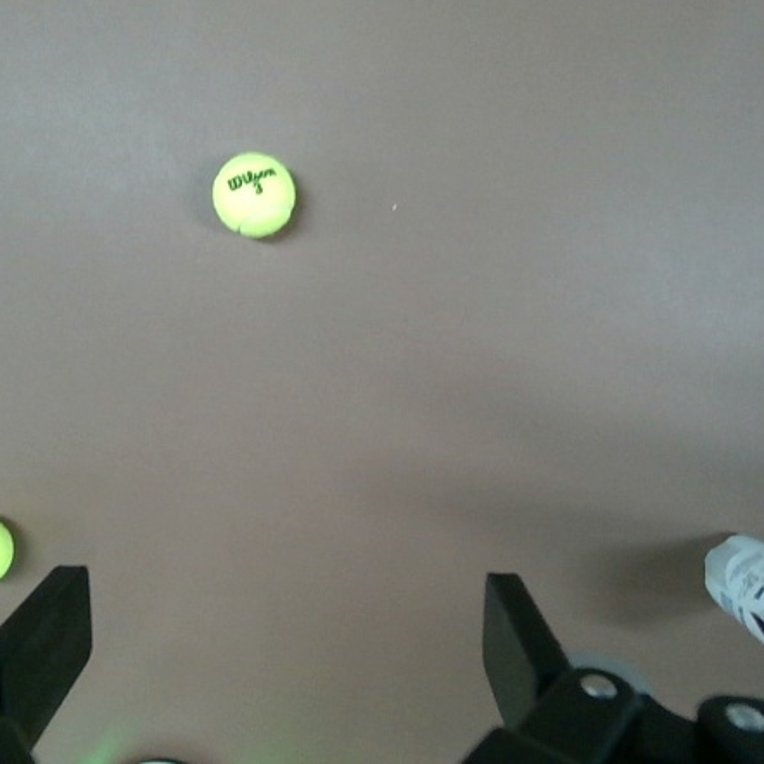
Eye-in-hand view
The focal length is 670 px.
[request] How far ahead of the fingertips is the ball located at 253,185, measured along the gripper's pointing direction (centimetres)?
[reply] 39.0 cm
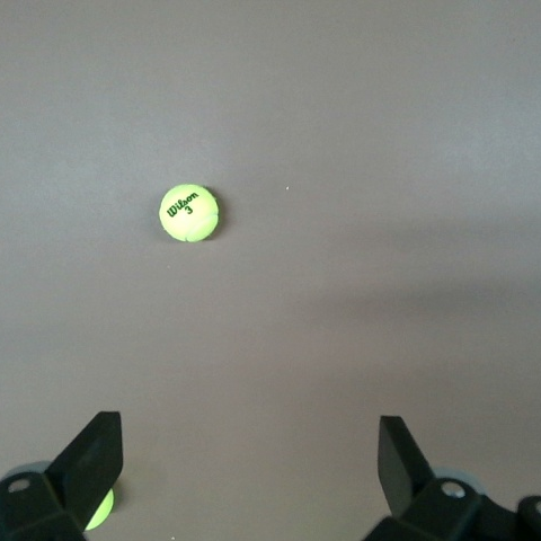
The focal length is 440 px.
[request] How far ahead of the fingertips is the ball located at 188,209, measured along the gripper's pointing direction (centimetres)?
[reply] 34.1 cm
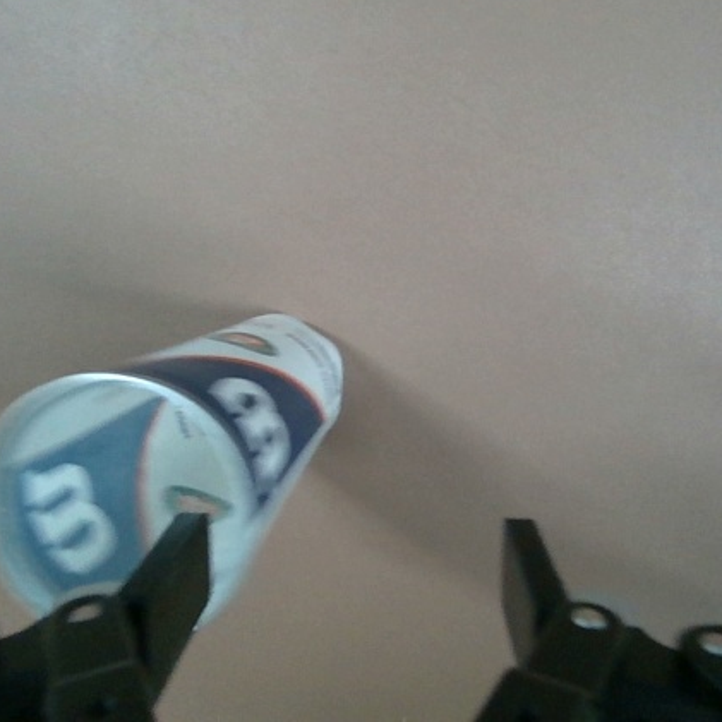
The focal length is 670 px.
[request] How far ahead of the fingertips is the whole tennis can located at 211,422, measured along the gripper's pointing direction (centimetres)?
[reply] 3.6 cm
